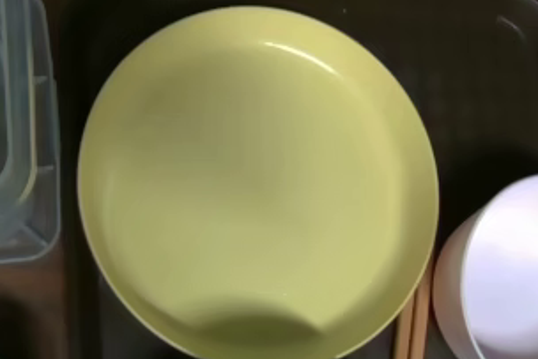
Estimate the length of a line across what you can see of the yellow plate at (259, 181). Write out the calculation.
Physical size ≈ 18.4 cm
Edges: (80, 189), (436, 189)
Size in the image = 436 - 80 = 356 px
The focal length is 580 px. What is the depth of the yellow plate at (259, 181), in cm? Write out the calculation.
Depth = focal length * physical size / size in the image = 580 * 18.4 / 356 = 30.0 cm
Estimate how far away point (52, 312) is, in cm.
27.8
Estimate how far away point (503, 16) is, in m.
0.350
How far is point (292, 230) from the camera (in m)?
0.306
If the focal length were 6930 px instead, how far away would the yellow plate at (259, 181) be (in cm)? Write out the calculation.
Depth = focal length * physical size / size in the image = 6930 * 18.4 / 356 = 358.2 cm
